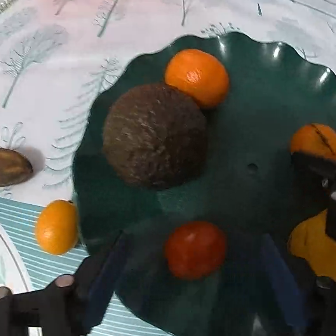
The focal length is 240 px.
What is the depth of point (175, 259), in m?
0.122
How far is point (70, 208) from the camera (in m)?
0.132
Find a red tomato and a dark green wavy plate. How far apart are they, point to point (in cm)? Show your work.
Red tomato: at (195, 249), depth ≈ 12.1 cm
Dark green wavy plate: at (271, 73), depth ≈ 18.6 cm
Offset in the image plane ≈ 14.2 cm
Depth offset = 18.6 - 12.1 = 6.5 cm
Total distance = sqrt(offset in the image plane^2 + depth offset^2) = sqrt(14.2^2 + 6.5^2) = 15.6 cm
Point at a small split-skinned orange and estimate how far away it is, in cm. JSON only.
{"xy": [317, 139], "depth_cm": 14.0}
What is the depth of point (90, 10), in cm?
22.9
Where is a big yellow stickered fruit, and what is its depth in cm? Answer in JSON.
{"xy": [314, 252], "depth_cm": 11.2}
